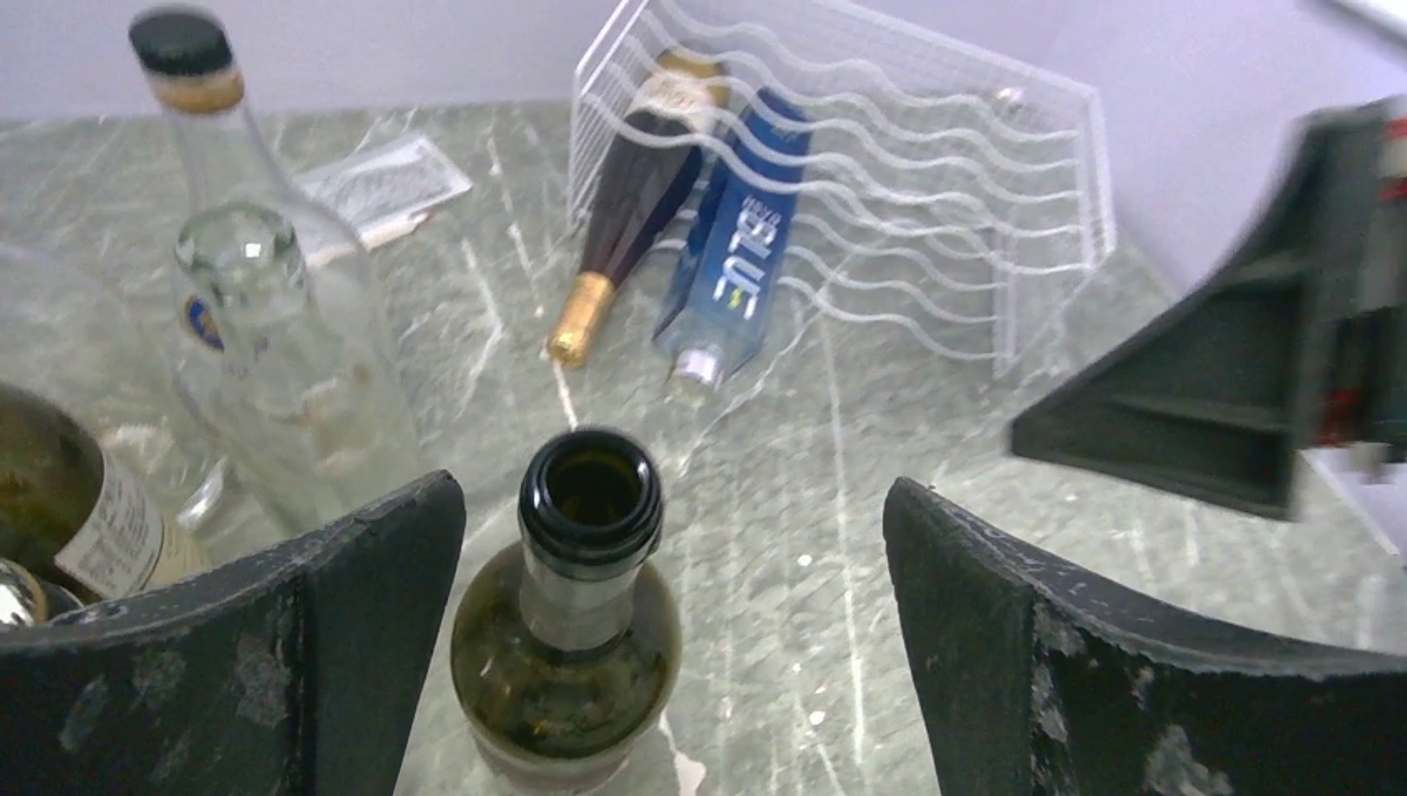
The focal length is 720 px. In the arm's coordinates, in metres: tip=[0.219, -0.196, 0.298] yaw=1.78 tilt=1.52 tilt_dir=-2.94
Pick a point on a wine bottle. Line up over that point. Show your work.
Wine bottle: at (564, 642)
Spot straight below the gripper: (628, 598)
Offset right in the image ≈ -0.016 m
Offset up in the image ≈ -0.017 m
Image right, in the arm's axes = (cos(yaw), sin(yaw)) = (cos(1.78), sin(1.78)) = (-0.208, 0.978)
Image up, in the arm's axes = (-sin(yaw), cos(yaw)) = (-0.978, -0.208)
Move = offset right × image right + offset up × image up = -0.016 × (-0.208, 0.978) + (-0.017) × (-0.978, -0.208) = (0.020, -0.012) m
Goal = tip + move = (0.219, -0.196) + (0.020, -0.012) = (0.239, -0.208) m
Distance to move = √(0.020² + (-0.012)²) = 0.023 m
Lined up before the move (within 0.02 m)? 0.023 ≥ 0.02, so no
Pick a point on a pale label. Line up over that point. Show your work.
Pale label: at (130, 554)
Spot straight below the gripper: (628, 598)
Offset right in the image ≈ -0.165 m
Offset up in the image ≈ 0.026 m
Image right, in the arm's axes = (cos(yaw), sin(yaw)) = (cos(1.78), sin(1.78)) = (-0.208, 0.978)
Image up, in the arm's axes = (-sin(yaw), cos(yaw)) = (-0.978, -0.208)
Move = offset right × image right + offset up × image up = -0.165 × (-0.208, 0.978) + 0.026 × (-0.978, -0.208) = (0.009, -0.167) m
Goal = tip + move = (0.219, -0.196) + (0.009, -0.167) = (0.228, -0.363) m
Distance to move = √(0.009² + (-0.167)²) = 0.167 m
Lined up before the move (within 0.02 m)? 0.167 ≥ 0.02, so no
